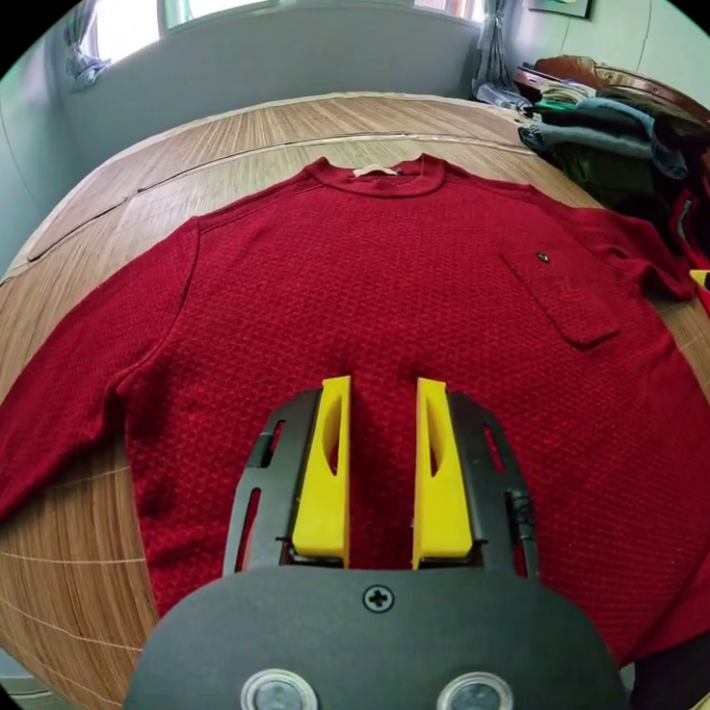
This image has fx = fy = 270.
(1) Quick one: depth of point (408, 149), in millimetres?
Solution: It's 431 mm away.
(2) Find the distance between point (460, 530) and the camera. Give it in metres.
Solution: Point (460, 530) sits about 0.059 m away.
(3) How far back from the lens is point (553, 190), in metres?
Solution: The depth is 0.402 m.
